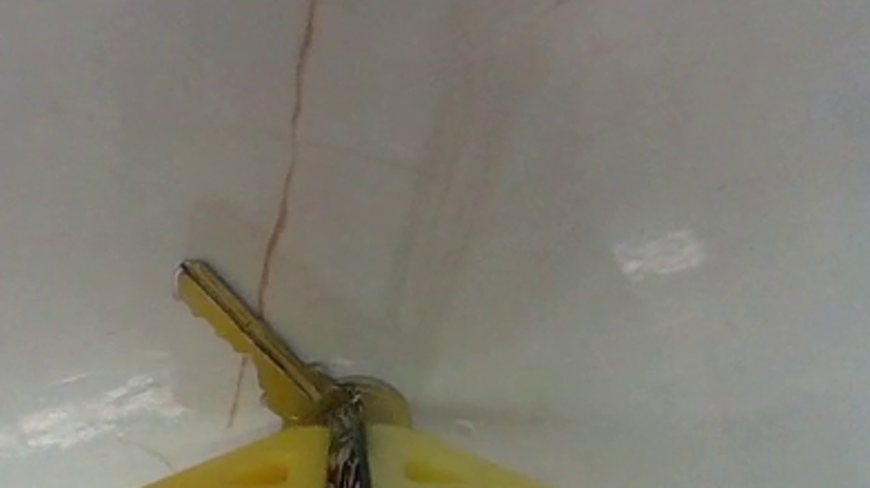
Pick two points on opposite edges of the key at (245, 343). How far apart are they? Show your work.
Actual size ~ 2.3 cm
Edges: (175, 277), (321, 413)
Apparent size = sqrt((321 - 175)**2 + (413 - 277)**2) = 200 px
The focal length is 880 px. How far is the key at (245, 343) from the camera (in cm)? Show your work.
Distance from the camera = focal length * actual size / apparent size = 880 * 2.3 / 200 = 10.1 cm
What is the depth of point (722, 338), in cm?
9.6
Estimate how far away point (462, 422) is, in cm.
10.0
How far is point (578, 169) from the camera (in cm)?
9.0
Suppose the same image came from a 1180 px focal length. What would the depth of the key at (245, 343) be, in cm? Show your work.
Distance from the camera = focal length * actual size / apparent size = 1180 * 2.3 / 200 = 13.6 cm
